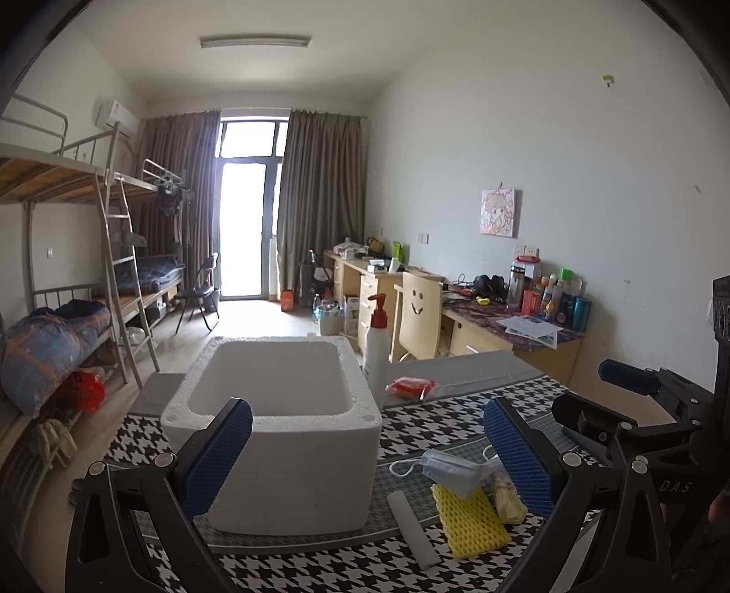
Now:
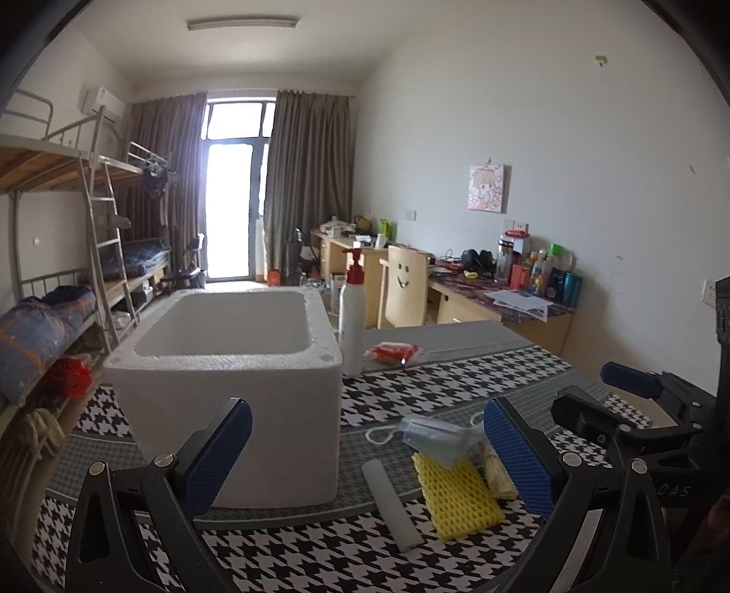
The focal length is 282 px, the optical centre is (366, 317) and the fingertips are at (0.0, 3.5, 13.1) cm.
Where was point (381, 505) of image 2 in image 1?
[404, 530]
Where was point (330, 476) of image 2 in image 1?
[362, 507]
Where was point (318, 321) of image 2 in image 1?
[355, 378]
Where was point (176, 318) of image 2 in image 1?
[217, 368]
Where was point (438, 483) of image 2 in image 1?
[453, 511]
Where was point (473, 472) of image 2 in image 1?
[484, 501]
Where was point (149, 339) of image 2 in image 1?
[198, 393]
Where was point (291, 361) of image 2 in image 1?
[338, 422]
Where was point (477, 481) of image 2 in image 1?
[487, 509]
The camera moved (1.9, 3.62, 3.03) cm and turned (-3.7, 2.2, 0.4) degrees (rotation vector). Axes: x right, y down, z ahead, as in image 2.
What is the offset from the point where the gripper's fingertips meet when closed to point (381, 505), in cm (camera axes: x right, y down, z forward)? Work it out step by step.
Same point in image 1: (404, 530)
Lens distortion: too large to triangulate
Depth ≈ 21.7 cm
Right of the camera ≈ 1.3 cm
Down from the camera ≈ 17.3 cm
From the fingertips = (right, down, depth) − fingertips = (1.3, 17.3, 21.7) − (0.0, 3.5, 13.1) = (1.3, 13.8, 8.6) cm
Would the fingertips close on that exact spot? no
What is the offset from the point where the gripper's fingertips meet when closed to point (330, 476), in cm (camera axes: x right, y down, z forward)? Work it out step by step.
Same point in image 1: (362, 507)
Lens distortion: too large to triangulate
Depth ≈ 20.2 cm
Right of the camera ≈ -3.0 cm
Down from the camera ≈ 13.0 cm
From the fingertips = (right, down, depth) − fingertips = (-3.0, 13.0, 20.2) − (0.0, 3.5, 13.1) = (-3.0, 9.5, 7.1) cm
Would the fingertips close on that exact spot? no
